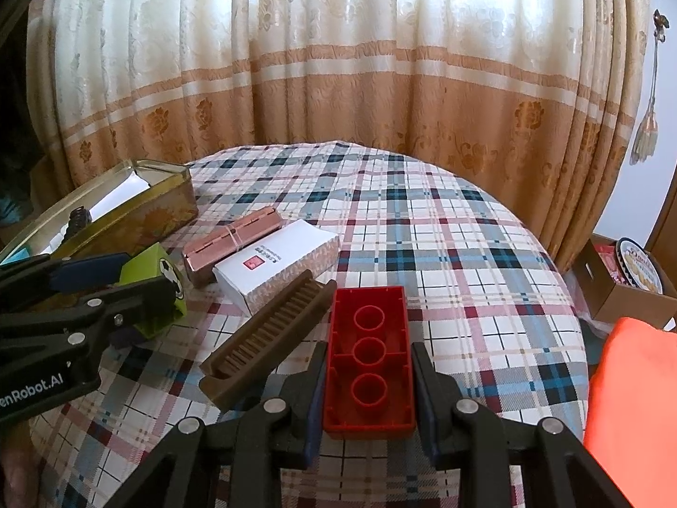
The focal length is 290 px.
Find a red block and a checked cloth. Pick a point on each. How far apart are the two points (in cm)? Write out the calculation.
Red block: pixel (368, 379), depth: about 9.8 cm
Checked cloth: pixel (489, 302), depth: about 17.1 cm
Offset across the image: about 7.8 cm
Depth offset = 17.1 - 9.8 = 7.3 cm
Straight-line distance = sqrt(offset across the image^2 + depth offset^2) = sqrt(7.8^2 + 7.3^2) = 10.7 cm
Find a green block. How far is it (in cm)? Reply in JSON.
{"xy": [150, 264], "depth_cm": 12.4}
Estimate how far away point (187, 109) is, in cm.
49.7
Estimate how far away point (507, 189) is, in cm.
68.5
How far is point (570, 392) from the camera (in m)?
0.117
